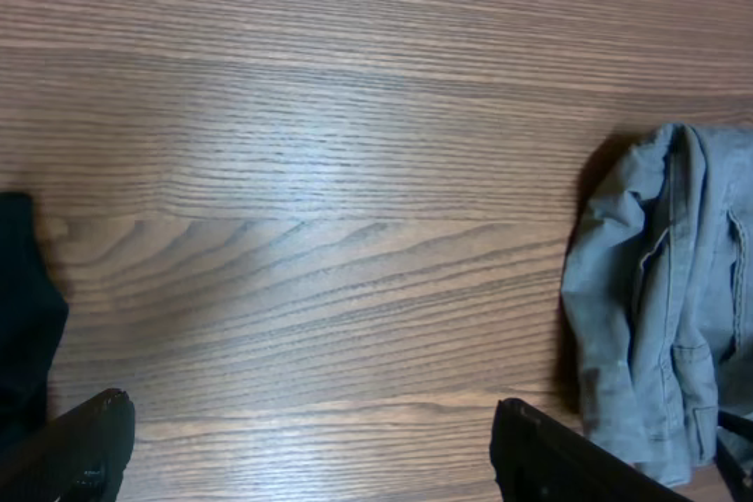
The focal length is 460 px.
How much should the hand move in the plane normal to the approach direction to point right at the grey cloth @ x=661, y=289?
228 millimeters right; 80 millimeters down
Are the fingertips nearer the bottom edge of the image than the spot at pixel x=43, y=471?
no
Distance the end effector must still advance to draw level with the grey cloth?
187 millimeters
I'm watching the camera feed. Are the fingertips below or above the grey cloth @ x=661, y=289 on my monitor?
below
